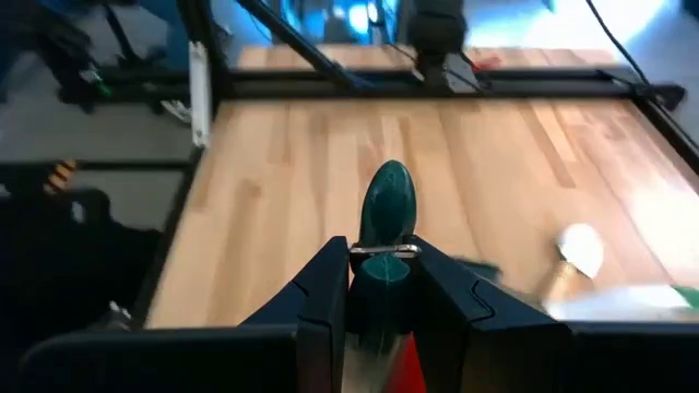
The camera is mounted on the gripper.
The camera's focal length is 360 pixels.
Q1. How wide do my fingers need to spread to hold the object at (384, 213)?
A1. 0.015 m

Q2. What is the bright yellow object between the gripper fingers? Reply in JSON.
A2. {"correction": "The object between the gripper fingers is dark green, not bright yellow."}

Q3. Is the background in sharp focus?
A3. No, it's blurry.

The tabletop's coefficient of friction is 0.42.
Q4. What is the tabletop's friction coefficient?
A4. The tabletop's coefficient of friction is 0.42.

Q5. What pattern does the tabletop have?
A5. It has a wood grain pattern of joined strips in lighter and darker tones.

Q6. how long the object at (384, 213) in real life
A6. 0.024 m

